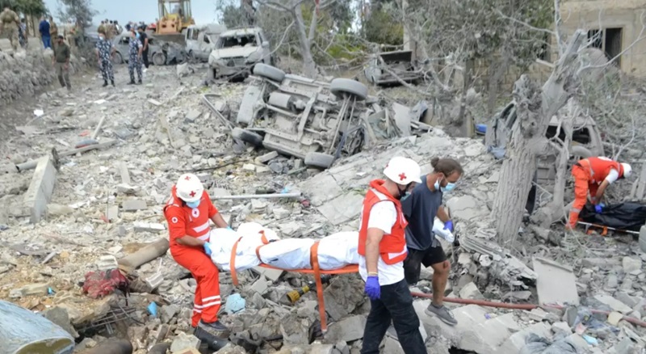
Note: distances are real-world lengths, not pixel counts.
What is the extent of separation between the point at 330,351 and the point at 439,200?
142cm

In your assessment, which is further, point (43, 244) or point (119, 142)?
point (119, 142)

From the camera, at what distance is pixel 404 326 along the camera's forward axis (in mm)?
3793

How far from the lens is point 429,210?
4.15 m

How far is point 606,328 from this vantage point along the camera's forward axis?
466 centimetres

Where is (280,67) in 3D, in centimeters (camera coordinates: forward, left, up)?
(1909, 148, 382)

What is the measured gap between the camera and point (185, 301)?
5191 mm

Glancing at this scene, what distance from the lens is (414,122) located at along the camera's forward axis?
11523 mm

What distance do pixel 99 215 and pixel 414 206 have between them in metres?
5.80

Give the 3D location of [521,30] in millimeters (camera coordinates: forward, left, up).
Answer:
(14742, -5346, 3952)

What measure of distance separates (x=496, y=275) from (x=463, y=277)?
0.35 metres

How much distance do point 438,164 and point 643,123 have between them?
30.9 feet

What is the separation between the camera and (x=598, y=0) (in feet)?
56.5

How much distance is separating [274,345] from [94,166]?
7771 mm

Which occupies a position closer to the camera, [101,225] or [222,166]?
[101,225]

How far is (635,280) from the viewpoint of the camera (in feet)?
21.0

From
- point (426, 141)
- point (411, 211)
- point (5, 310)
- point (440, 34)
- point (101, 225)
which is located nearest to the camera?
point (5, 310)

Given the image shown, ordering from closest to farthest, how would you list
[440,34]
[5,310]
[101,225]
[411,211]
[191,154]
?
[5,310], [411,211], [101,225], [191,154], [440,34]

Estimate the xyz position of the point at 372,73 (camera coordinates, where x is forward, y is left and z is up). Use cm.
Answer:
(1886, -171, 355)

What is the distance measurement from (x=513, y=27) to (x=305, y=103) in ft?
23.0

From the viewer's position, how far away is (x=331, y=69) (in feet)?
68.1

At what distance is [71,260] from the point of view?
6098mm

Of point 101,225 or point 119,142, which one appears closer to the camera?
point 101,225
